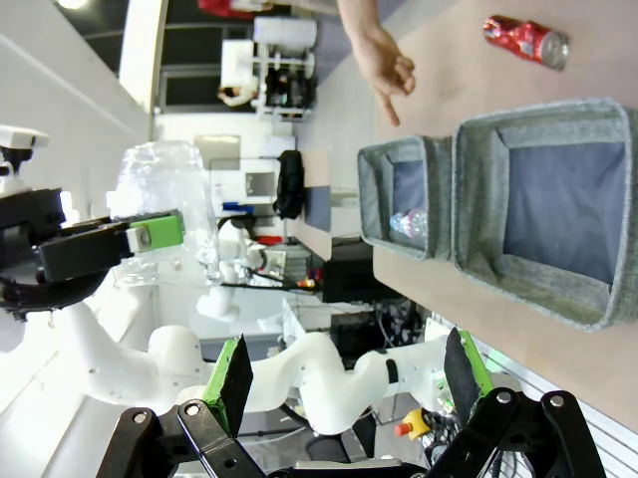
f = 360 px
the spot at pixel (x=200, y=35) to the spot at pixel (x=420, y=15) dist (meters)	4.46
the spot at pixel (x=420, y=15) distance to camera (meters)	1.99
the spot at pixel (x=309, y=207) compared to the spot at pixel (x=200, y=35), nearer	spot at pixel (x=309, y=207)
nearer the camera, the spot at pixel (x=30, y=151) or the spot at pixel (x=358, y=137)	spot at pixel (x=30, y=151)
